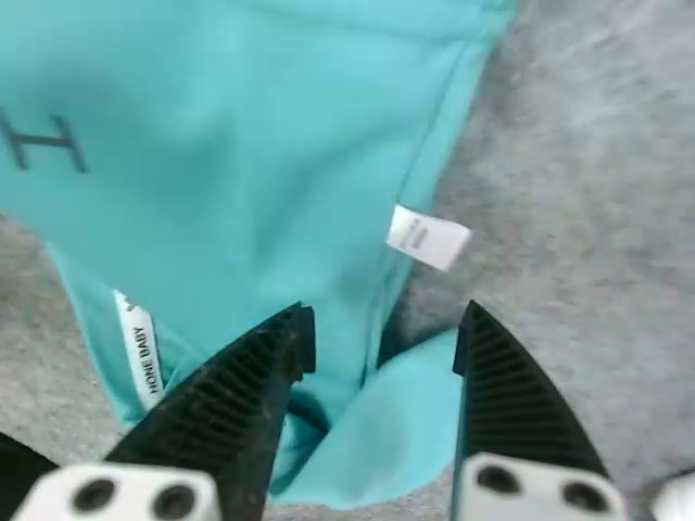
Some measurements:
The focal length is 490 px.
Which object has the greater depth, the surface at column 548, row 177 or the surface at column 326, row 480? the surface at column 326, row 480
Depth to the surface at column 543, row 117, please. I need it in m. 0.131 meters
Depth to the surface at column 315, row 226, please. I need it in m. 0.151 meters
